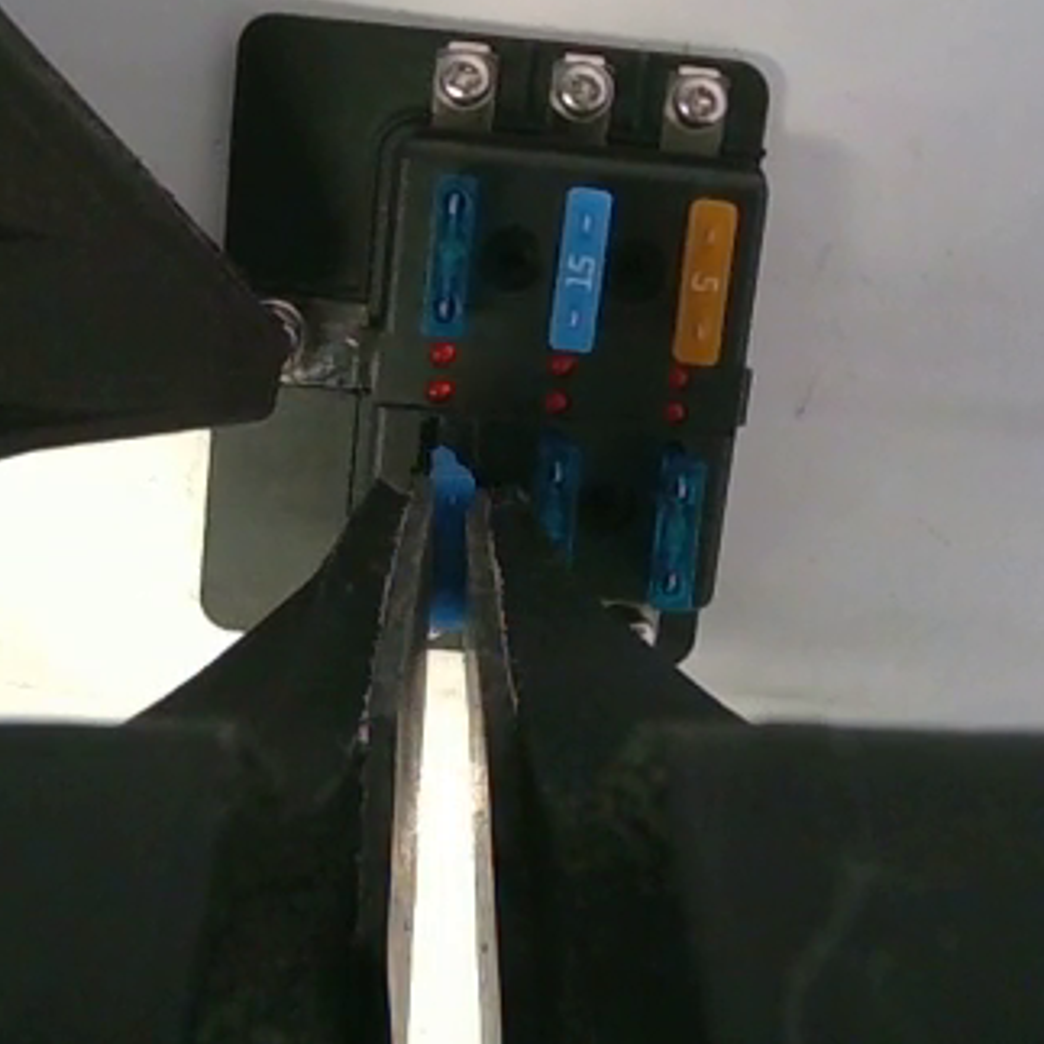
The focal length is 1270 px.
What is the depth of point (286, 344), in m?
0.15
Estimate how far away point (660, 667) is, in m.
0.09
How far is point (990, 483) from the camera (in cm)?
18.4
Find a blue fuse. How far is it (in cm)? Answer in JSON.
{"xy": [586, 211], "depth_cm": 15.8}
